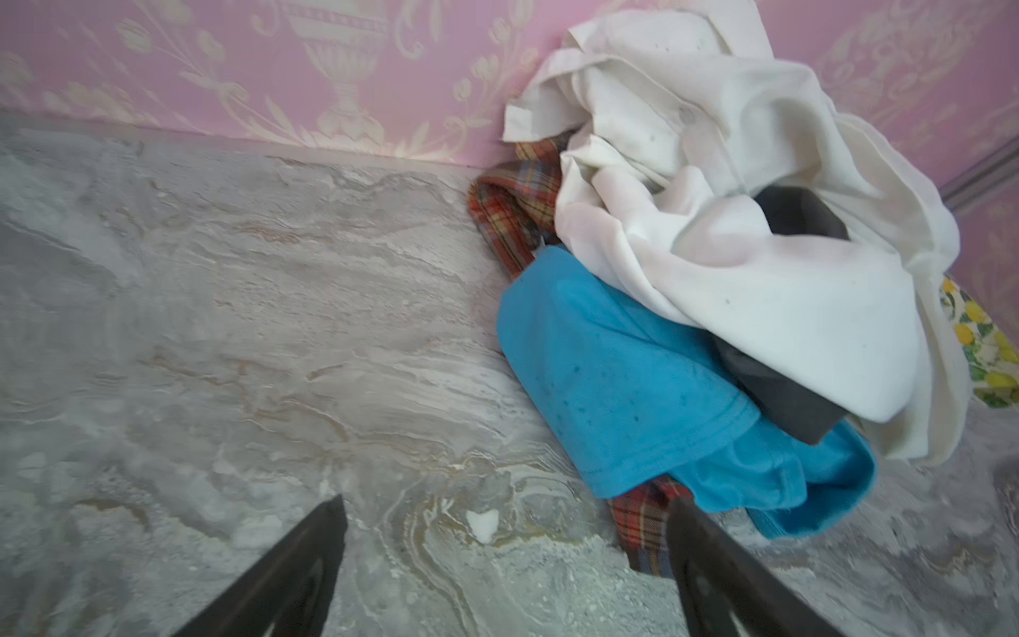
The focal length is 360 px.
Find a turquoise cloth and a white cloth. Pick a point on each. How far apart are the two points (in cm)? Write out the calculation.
Turquoise cloth: at (645, 410), depth ≈ 22.8 cm
White cloth: at (674, 89), depth ≈ 27.4 cm
Difference in the image plane ≈ 22.1 cm
Depth difference = 27.4 - 22.8 = 4.6 cm
Straight-line distance = √(difference in the image plane² + depth difference²) = √(22.1² + 4.6²) = 22.6 cm
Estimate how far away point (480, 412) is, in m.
0.27
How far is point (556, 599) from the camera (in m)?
0.22
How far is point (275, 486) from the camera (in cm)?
21.5
